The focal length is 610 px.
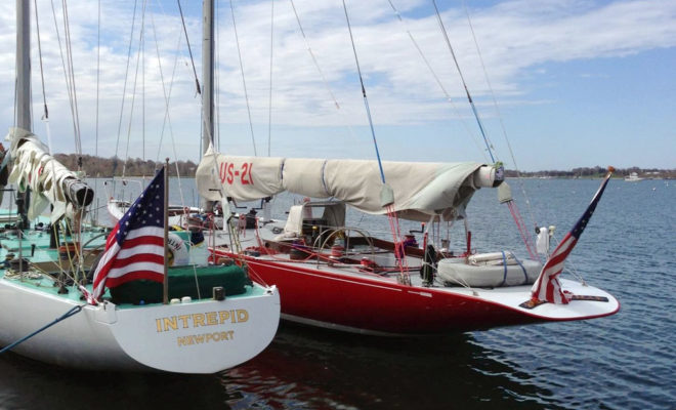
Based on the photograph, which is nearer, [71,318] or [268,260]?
[71,318]

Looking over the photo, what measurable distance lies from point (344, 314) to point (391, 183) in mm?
2677

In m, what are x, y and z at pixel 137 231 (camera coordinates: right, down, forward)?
(-2.42, 0.32, 7.42)

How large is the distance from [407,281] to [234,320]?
3922 millimetres

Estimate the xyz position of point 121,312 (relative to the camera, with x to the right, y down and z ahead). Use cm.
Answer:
(-260, 128, 736)

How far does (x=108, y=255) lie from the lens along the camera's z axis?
7410 millimetres

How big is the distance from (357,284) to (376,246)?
347 cm

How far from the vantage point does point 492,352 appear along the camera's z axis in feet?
39.4

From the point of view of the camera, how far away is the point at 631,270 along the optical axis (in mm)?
21375

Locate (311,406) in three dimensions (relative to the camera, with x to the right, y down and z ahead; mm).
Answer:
(-392, 3024, 9219)

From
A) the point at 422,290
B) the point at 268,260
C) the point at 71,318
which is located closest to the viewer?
the point at 71,318

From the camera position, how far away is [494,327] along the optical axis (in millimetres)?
10383

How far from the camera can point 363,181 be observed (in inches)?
479

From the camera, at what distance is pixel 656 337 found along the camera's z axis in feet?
43.2

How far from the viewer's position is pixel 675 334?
1342 cm

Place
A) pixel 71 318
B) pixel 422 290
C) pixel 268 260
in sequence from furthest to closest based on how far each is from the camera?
1. pixel 268 260
2. pixel 422 290
3. pixel 71 318

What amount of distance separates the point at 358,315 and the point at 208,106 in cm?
783

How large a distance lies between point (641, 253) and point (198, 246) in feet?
67.9

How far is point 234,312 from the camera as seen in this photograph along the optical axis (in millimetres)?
7992

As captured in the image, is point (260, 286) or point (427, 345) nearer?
point (260, 286)

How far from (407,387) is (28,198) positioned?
1009 centimetres

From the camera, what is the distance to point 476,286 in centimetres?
1053

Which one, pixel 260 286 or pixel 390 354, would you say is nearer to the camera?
pixel 260 286
